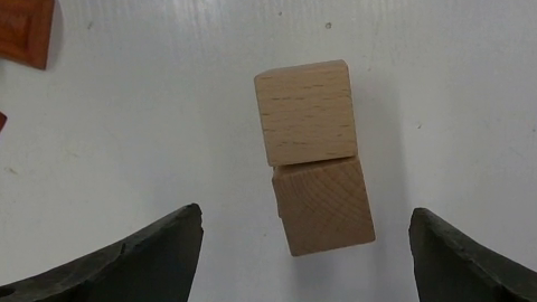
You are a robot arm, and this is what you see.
<question>If you stood behind the lens, would the tan cube at (304, 100) be on your right compared to the darker brown block at (6, 13)?</question>
<answer>yes</answer>
<question>An arrow in the image starts at the darker brown block at (6, 13) and ends at the tan cube at (304, 100). Ignoring vertical movement, which way does it point, left or right?</question>
<answer>right</answer>
